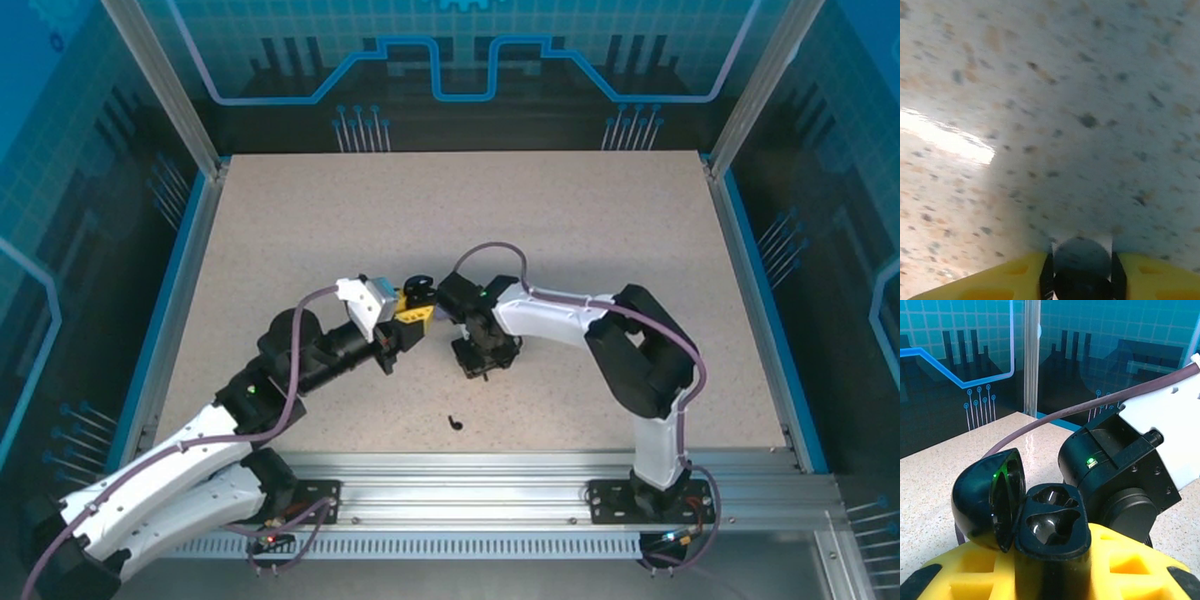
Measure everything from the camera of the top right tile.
> need to line up on the small black earbud near (1082, 293), how much each way
(in centimeters)
right: 0.0, down: 0.2
> What depth does the camera see the small black earbud near (1082, 293) at in centimeters?
8.8
